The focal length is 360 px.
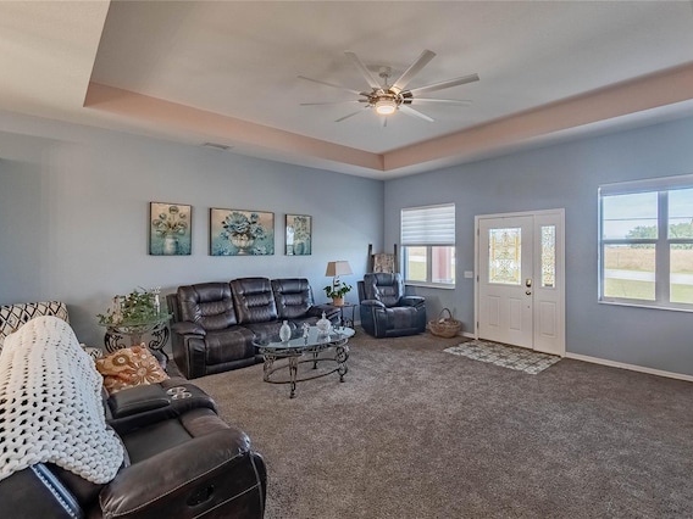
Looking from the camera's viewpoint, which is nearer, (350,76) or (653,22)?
(653,22)

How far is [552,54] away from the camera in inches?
122

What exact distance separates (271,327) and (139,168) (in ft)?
8.88

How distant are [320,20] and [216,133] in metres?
2.47

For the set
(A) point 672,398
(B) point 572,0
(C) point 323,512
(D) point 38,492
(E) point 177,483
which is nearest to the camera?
(D) point 38,492

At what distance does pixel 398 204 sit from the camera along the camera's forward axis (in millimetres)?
7373

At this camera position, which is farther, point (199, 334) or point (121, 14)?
point (199, 334)

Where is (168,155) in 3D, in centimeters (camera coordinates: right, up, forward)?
(-242, 143, 506)

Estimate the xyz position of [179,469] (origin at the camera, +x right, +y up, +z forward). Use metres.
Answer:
(-0.65, -0.83, 1.44)

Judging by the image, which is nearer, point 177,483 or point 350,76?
point 177,483

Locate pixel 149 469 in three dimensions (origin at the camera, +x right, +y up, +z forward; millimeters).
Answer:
(-755, -811, 1423)

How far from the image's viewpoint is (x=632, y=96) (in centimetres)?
375

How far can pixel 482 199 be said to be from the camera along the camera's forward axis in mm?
5896

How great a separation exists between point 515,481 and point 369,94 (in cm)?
333

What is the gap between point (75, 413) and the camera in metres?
1.34

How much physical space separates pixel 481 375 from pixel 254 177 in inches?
174

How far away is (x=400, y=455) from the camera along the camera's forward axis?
8.45 ft

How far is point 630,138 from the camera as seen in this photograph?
4.29 m

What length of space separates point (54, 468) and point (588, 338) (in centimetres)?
549

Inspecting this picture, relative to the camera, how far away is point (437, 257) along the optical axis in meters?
6.76

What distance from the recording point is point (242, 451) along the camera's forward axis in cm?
160

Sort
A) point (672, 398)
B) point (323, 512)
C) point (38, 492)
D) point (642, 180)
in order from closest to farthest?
point (38, 492) → point (323, 512) → point (672, 398) → point (642, 180)

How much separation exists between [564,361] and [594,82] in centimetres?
342
